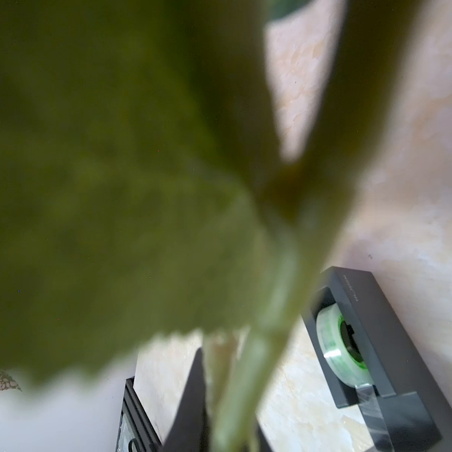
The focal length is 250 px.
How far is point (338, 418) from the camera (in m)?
0.224
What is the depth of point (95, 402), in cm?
64.4
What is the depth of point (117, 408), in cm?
67.3
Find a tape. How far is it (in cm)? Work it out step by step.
Pixel: (344, 360)
Edges: (324, 357), (350, 345)
Apparent span = sqrt((350 - 324)^2 + (357 - 345)^2) = 29 px
Real span ≈ 1.9 cm
Distance = focal length * real span / apparent span = 250 * 1.9 / 29 = 16.4 cm
